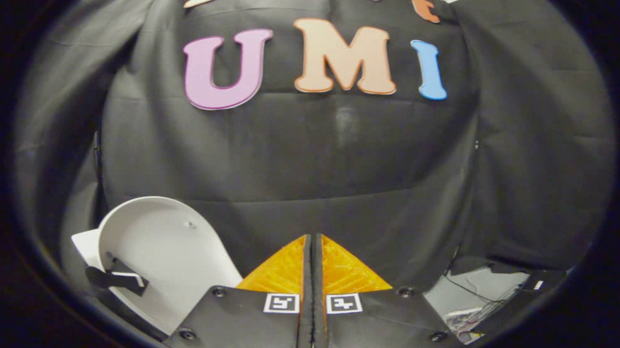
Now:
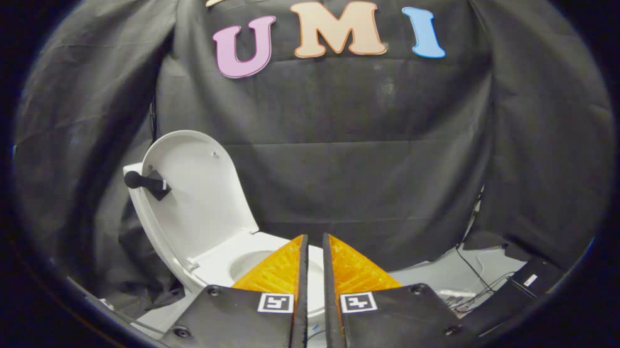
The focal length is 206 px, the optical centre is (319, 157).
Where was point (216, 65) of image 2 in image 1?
[183, 89]
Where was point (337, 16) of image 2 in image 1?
[347, 42]
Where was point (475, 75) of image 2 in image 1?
[467, 116]
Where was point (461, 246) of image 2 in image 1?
[449, 273]
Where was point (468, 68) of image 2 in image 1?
[462, 109]
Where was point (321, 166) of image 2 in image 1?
[318, 224]
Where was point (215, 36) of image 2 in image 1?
[187, 48]
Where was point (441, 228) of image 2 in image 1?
[434, 266]
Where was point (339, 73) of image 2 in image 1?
[344, 116]
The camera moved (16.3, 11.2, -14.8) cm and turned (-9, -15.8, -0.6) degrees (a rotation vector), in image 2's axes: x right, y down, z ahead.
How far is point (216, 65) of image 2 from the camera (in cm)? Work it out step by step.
In image 1: (183, 89)
Lens distortion: too large to triangulate
Depth ≈ 72.5 cm
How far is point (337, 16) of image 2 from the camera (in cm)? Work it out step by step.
In image 1: (347, 42)
Lens distortion: too large to triangulate
Depth ≈ 60.7 cm
